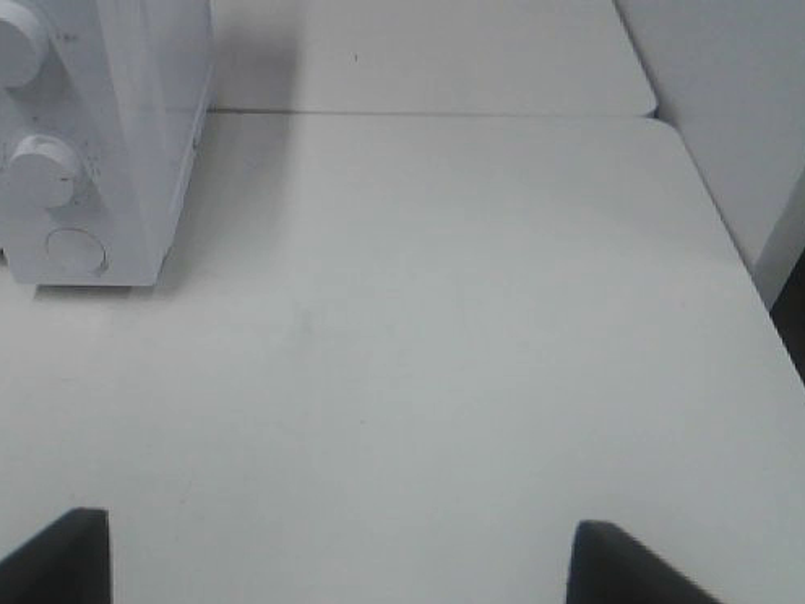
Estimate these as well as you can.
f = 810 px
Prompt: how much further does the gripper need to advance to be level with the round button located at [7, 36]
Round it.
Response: 32 cm

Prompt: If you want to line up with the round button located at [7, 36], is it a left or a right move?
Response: left

